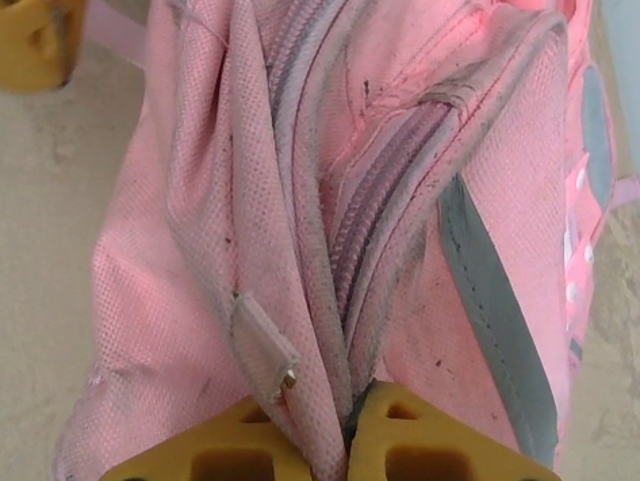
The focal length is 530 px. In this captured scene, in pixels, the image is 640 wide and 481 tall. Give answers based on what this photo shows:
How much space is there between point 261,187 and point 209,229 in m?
0.011

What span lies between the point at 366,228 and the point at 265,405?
0.035m

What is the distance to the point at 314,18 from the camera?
0.096 m

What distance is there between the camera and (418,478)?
0.241 feet

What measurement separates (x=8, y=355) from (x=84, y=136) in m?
0.103

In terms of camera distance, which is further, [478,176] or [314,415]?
[478,176]

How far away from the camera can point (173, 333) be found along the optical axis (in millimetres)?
106

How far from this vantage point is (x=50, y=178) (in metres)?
0.242

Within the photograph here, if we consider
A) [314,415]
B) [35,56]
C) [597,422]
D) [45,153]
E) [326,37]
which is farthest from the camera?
[597,422]

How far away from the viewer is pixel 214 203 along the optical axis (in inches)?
3.35

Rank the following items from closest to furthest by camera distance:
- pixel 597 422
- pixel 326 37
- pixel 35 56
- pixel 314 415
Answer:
1. pixel 314 415
2. pixel 326 37
3. pixel 35 56
4. pixel 597 422

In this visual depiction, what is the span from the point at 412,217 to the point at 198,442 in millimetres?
50

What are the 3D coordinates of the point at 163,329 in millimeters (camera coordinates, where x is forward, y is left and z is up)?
(106, 31, -18)

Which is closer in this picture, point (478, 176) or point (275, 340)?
point (275, 340)

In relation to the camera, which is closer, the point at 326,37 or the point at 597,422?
the point at 326,37

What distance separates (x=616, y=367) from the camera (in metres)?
0.479

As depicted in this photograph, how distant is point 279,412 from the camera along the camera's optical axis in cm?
7.4

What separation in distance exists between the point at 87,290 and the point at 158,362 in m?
0.160

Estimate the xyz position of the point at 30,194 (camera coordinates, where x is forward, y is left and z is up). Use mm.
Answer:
(237, 129, 21)

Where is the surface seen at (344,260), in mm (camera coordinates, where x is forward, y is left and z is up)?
(92, -4, -3)

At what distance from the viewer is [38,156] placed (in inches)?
9.43

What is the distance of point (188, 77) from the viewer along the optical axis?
0.092 metres
